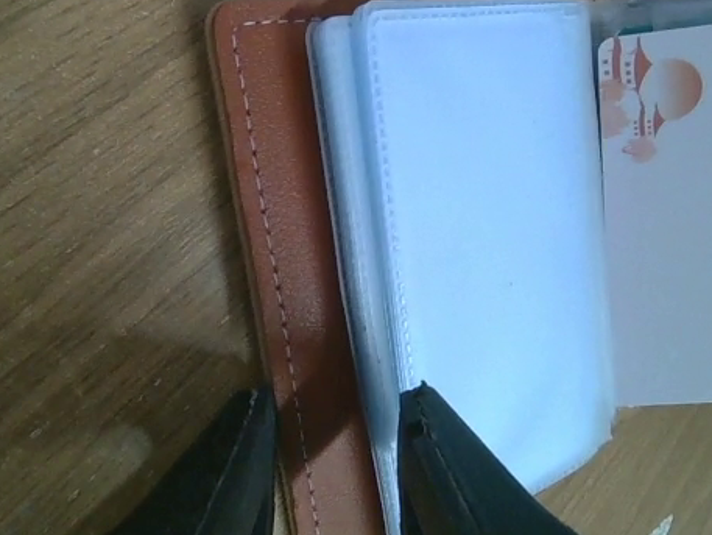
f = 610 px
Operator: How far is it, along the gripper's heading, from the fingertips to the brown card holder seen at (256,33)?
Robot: 1.9 cm
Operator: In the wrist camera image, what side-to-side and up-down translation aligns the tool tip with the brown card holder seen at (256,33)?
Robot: Left 1.2 cm; up 5.7 cm
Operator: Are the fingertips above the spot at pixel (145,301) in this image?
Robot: No
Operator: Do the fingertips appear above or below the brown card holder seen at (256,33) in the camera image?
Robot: Below
